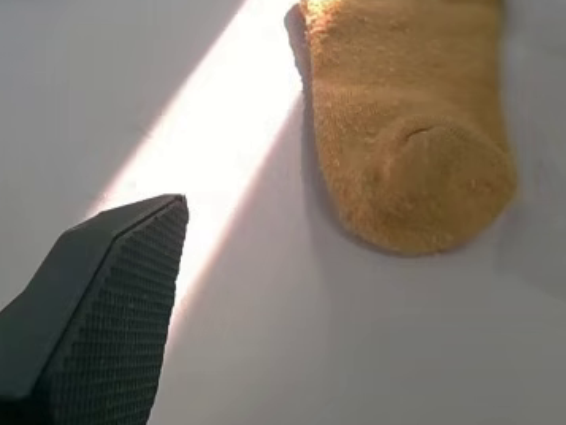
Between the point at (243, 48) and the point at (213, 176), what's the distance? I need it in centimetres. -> Best guess: 7 centimetres.
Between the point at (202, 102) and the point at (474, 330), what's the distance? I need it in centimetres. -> Best guess: 13 centimetres.
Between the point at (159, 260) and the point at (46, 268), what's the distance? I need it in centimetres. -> Best guess: 2 centimetres.
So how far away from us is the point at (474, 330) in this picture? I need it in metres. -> About 0.19 metres from the camera.
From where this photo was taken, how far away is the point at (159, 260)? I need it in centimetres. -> I'd estimate 9 centimetres.
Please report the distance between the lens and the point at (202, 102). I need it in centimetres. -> 24 centimetres or so.
